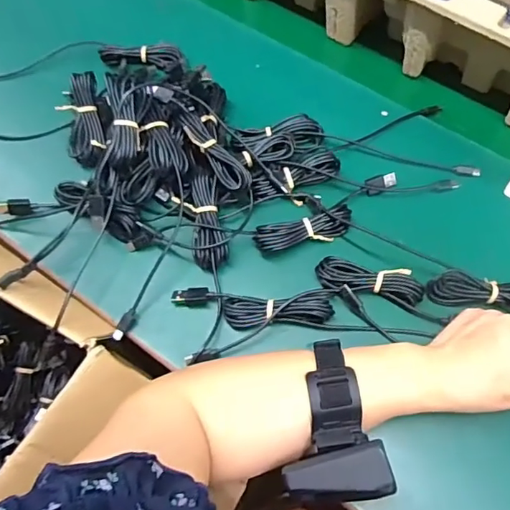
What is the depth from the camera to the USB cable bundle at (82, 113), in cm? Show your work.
Edge pixels: (75, 73), (92, 169)
Physical size across the view ≈ 9.6 cm
Apparent size = √((92 − 75)² + (169 − 73)²) = 97 px
Focal length ≈ 500 px
Distance = focal length × physical size / apparent size = 500 × 9.6 / 97 = 49.5 cm
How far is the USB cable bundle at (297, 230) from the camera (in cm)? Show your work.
Edge pixels: (255, 245), (352, 218)
Physical size across the view ≈ 9.2 cm
Apparent size = √((352 − 255)² + (245 − 218)²) = 101 px
Distance = focal length × physical size / apparent size = 500 × 9.2 / 101 = 45.5 cm
